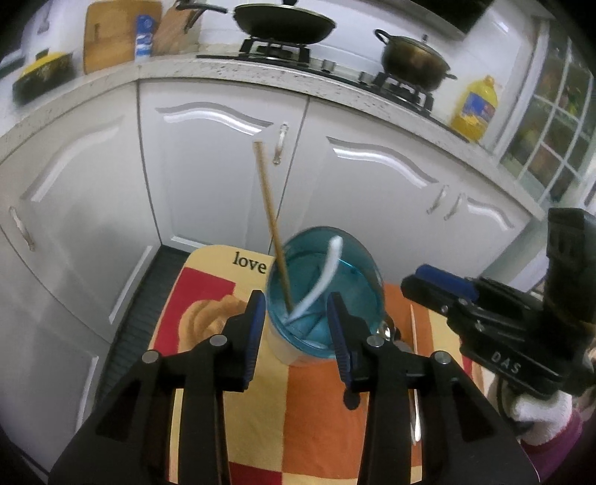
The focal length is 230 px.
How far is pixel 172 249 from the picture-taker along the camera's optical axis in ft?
2.935

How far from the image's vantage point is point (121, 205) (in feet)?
1.709

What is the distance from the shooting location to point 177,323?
0.267 meters

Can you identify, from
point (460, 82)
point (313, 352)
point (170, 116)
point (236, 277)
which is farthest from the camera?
point (460, 82)

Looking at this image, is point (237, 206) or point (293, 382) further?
point (237, 206)

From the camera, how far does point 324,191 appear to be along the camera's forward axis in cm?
59.4

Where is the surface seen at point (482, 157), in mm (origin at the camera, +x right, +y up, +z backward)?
(480, 219, -408)

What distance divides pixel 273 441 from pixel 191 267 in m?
0.275

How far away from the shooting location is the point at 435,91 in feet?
2.406

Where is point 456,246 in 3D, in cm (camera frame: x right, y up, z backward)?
(57.5, -1.1, -66.6)

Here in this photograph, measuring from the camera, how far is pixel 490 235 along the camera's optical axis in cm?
60.4

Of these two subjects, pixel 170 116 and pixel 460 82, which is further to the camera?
pixel 460 82

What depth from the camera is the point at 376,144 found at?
0.475 metres

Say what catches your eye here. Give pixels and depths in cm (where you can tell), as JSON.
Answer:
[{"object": "yellow oil bottle", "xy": [475, 108]}, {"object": "metal utensil", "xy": [387, 329], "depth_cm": 31.6}, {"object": "white plastic spoon", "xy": [323, 278], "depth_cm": 20.5}, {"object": "patterned cloth", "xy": [207, 294], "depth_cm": 30.9}, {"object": "wok", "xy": [282, 18]}, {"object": "pot", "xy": [414, 62]}]

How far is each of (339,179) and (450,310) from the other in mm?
489

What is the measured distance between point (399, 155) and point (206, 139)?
18.89 inches

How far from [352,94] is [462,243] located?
621 mm

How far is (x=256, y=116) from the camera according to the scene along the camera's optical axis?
46.2cm
